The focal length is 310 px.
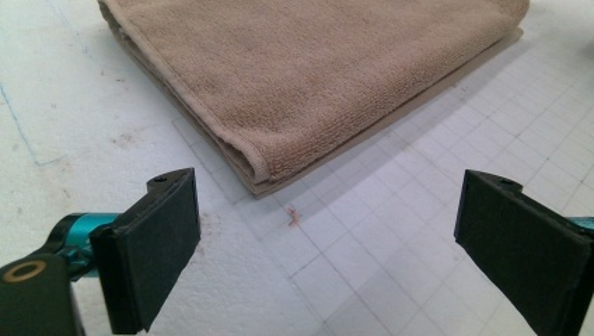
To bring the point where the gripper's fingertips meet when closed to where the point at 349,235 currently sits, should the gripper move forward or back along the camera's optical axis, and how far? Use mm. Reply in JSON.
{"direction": "forward", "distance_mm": 43}

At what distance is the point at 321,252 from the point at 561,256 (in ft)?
0.325

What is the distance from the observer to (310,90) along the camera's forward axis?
0.187 metres

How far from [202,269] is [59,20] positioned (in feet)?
0.778

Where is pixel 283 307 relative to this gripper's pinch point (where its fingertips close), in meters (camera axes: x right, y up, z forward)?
(-0.015, -0.053, 0.018)

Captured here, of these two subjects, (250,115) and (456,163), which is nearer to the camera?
(250,115)

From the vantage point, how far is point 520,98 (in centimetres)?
25.5

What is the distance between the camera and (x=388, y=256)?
152mm

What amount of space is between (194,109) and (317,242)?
0.099 metres

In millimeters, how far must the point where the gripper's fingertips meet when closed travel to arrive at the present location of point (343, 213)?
56

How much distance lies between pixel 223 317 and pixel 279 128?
0.316 feet

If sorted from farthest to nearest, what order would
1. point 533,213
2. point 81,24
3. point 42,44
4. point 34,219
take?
1. point 81,24
2. point 42,44
3. point 34,219
4. point 533,213

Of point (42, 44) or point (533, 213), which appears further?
point (42, 44)

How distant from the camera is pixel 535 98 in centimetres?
25.9

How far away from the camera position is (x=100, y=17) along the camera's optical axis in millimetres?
244

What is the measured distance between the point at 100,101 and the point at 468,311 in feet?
0.775

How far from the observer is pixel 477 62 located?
0.927 feet

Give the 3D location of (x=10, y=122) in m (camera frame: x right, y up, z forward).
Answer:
(-0.163, 0.026, 0.171)

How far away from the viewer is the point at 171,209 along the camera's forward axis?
0.080 metres

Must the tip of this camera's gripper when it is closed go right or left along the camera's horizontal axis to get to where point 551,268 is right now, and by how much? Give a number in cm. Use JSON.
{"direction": "right", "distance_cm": 4.5}

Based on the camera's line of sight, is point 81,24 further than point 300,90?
Yes

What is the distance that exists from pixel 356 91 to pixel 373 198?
67 mm

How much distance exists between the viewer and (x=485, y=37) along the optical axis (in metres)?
0.266

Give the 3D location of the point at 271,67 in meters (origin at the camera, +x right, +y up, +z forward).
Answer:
(-0.017, 0.065, 0.197)

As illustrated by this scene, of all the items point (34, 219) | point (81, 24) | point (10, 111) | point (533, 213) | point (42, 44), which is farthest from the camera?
point (81, 24)

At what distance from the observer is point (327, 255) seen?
0.149 meters

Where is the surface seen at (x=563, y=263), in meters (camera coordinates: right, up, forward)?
(0.055, -0.020, 0.062)
